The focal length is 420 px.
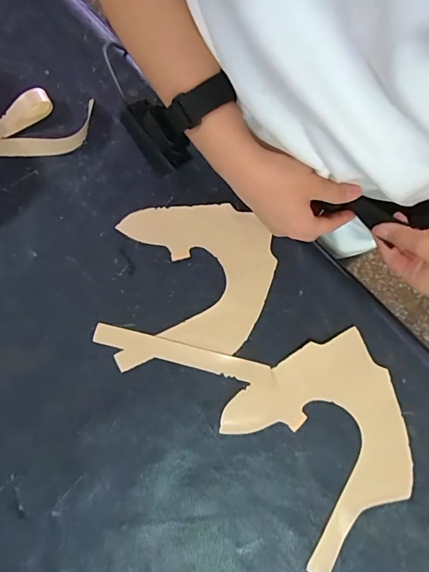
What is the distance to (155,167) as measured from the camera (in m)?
0.367

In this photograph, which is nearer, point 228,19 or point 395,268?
point 228,19

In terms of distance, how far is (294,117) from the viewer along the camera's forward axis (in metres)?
0.289

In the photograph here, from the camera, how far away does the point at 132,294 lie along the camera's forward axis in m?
0.434

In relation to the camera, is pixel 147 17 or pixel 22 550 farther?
pixel 22 550

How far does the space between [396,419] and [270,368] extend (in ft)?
0.405

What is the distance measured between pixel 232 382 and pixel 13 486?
22.3 cm

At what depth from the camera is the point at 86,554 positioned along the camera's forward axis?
0.403 m

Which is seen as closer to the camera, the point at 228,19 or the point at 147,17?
the point at 228,19

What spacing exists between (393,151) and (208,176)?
19.2cm

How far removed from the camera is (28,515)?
405 millimetres

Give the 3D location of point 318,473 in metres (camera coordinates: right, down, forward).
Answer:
(0.096, 0.171, 0.412)

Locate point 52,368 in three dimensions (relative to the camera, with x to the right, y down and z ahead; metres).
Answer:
(-0.160, 0.079, 0.421)

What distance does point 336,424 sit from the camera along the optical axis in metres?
0.415

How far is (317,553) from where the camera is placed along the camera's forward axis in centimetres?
40.2

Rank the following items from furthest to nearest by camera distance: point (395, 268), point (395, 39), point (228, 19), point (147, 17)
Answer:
point (395, 268), point (147, 17), point (228, 19), point (395, 39)

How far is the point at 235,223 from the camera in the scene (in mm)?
436

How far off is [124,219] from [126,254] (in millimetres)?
38

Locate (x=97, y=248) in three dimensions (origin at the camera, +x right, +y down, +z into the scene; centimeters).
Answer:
(-12.4, -4.0, 43.8)

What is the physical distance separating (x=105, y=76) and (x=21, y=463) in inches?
16.22

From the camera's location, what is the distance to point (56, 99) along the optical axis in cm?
45.3

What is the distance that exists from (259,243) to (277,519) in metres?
0.257

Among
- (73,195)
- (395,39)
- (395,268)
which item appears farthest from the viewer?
(73,195)
